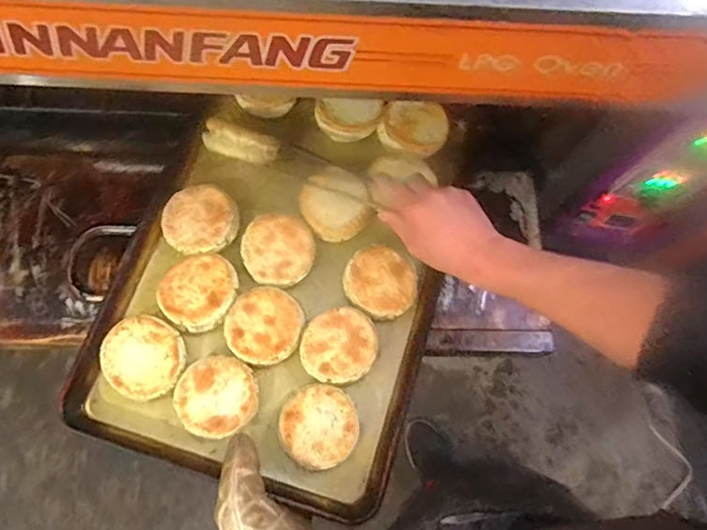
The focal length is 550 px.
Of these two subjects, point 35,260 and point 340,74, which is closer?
point 340,74

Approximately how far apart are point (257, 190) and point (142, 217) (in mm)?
163

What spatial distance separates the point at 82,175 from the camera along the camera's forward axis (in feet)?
2.620

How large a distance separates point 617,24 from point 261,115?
0.511 meters

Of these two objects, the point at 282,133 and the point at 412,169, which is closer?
the point at 412,169

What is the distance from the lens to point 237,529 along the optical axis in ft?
1.827

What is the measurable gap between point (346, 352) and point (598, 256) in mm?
533

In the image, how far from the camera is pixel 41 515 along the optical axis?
1.453m

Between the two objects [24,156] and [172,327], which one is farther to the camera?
[24,156]

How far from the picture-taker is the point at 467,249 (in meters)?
0.584

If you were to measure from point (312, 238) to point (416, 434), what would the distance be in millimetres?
979

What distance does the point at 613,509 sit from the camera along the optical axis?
5.109ft

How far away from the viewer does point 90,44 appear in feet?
1.501

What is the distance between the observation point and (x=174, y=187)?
748 millimetres

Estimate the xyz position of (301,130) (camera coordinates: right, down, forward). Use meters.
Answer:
(-0.084, -0.214, 0.876)

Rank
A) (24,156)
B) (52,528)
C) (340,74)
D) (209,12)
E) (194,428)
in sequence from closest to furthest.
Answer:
(209,12) < (340,74) < (194,428) < (24,156) < (52,528)

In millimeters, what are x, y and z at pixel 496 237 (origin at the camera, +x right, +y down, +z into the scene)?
(156, -30, 602)

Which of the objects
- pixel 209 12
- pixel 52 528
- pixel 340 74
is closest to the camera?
pixel 209 12

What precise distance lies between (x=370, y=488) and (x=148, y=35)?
1.821 feet

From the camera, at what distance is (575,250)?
978 millimetres

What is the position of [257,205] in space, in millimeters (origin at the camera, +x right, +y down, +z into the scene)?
(-140, -87, 797)

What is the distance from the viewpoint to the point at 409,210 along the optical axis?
621 millimetres

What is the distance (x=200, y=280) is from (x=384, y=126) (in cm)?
34.0
